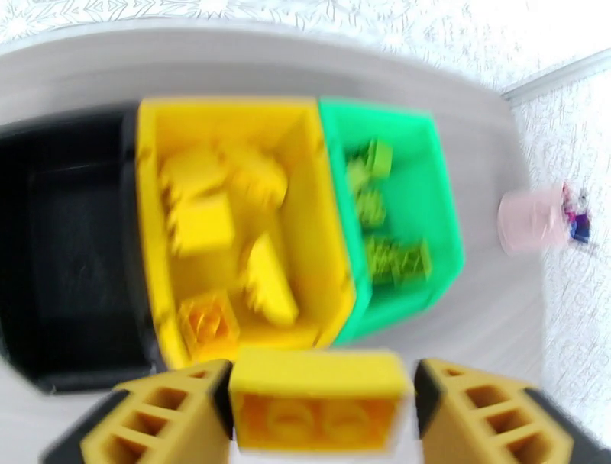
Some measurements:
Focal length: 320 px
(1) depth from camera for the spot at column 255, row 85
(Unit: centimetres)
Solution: Depth: 28.4 centimetres.
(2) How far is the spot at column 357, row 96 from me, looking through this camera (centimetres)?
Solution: I'd estimate 34.4 centimetres.
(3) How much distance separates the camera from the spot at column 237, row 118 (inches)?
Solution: Roughly 7.6 inches.
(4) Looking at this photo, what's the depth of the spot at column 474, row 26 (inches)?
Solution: Depth: 12.7 inches.
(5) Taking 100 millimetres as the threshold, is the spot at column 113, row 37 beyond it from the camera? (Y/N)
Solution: Y
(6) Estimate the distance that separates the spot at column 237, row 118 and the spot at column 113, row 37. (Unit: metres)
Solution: That's roughly 0.188 metres.
